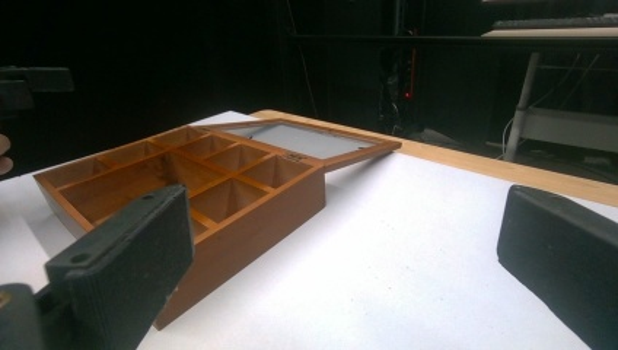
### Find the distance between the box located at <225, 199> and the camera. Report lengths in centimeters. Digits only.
31.6

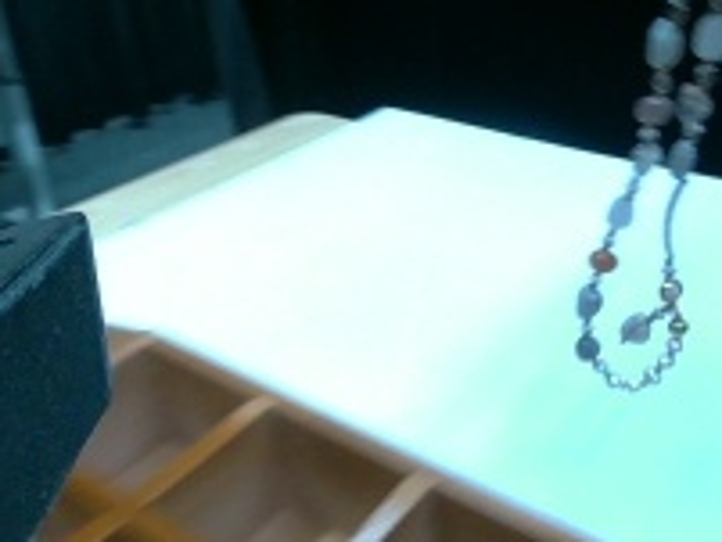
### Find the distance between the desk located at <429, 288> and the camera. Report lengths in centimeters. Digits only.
41.8

